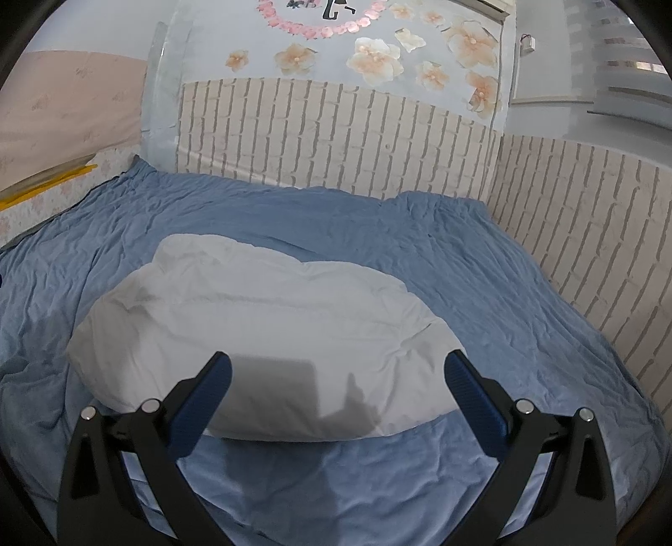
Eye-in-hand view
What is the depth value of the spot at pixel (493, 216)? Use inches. ~50.8 in
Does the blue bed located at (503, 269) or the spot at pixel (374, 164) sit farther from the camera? The spot at pixel (374, 164)
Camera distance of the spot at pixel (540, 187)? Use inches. ~34.9 in
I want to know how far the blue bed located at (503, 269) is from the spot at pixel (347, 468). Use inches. ~33.0 in
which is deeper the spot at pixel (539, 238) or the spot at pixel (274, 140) The spot at pixel (274, 140)
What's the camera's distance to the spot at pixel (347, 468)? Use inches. ~9.5 in
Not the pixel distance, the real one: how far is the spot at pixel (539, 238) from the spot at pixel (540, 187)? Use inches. ~9.6 in
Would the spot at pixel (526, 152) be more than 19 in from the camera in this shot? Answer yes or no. Yes
